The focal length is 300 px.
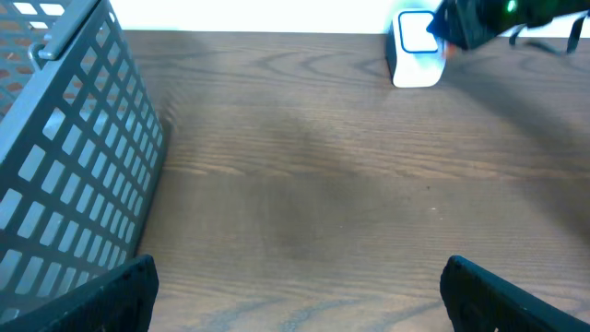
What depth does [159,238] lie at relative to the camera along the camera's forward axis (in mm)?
428

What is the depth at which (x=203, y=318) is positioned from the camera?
380mm

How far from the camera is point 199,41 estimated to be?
0.628 m

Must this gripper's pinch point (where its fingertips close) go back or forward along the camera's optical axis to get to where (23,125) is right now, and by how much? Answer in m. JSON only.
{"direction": "forward", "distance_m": 0.096}

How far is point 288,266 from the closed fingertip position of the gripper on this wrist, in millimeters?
333

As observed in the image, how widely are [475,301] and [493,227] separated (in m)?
0.438

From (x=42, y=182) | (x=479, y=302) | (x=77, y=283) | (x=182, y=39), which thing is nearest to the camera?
(x=479, y=302)

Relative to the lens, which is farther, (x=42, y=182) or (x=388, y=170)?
(x=388, y=170)

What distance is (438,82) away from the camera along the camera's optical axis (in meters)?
0.576

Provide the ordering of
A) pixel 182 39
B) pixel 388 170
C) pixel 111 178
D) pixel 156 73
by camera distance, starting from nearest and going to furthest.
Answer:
pixel 111 178 → pixel 388 170 → pixel 156 73 → pixel 182 39

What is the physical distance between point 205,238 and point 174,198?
0.270ft

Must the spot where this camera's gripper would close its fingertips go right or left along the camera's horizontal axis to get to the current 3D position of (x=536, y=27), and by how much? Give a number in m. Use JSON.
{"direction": "right", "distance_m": 0.230}

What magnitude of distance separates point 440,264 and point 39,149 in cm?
46.2

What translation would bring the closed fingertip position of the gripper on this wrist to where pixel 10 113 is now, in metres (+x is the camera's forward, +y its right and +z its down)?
(0.099, -0.187, -0.068)

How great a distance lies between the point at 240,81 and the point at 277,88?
7.5 centimetres

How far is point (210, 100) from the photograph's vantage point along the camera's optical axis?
0.552m

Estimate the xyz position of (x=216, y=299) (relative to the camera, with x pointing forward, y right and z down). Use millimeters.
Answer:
(392, -107, 174)

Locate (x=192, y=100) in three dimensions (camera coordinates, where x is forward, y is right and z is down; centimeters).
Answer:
(55.2, -19.5, -12.3)

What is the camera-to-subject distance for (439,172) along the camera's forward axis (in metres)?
0.482

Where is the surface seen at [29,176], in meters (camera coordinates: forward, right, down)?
(0.216, -0.196, 0.007)

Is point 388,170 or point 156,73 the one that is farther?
point 156,73

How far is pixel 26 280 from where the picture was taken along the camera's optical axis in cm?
22.2

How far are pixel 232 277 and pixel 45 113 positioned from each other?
28.4 cm

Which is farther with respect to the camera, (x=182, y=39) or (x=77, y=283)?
(x=182, y=39)

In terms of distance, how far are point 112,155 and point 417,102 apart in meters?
0.491

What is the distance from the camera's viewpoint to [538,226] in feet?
1.448

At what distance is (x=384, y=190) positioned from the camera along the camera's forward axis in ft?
1.533
